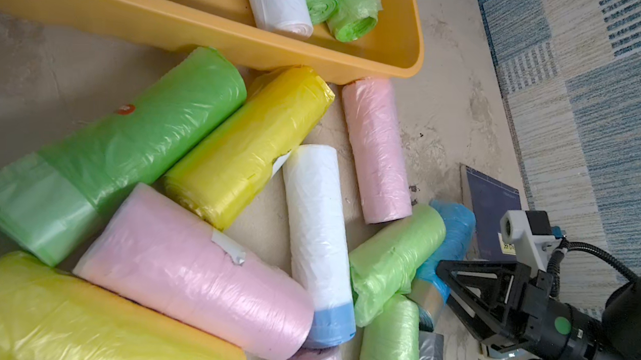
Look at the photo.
(1) Which horizontal direction in the image must a gripper holding the yellow roll at pixel (37, 332) go to deliver it to the pink roll at pixel (160, 257), left or right?
Solution: Right
(2) From the camera's perspective, is 'to the right of the pink roll at pixel (160, 257)' a wrong description of where the green roll at pixel (51, 198) is?
Solution: Yes
(3) A scanner reads this picture one horizontal line at a time, beginning with the top line. Which of the pink roll at pixel (160, 257) or the green roll at pixel (51, 198) does it reach first?
Solution: The green roll
(4) Which of the image's two halves, right or left, should you print if you want the yellow roll at pixel (37, 332) out of the print?
Solution: Right
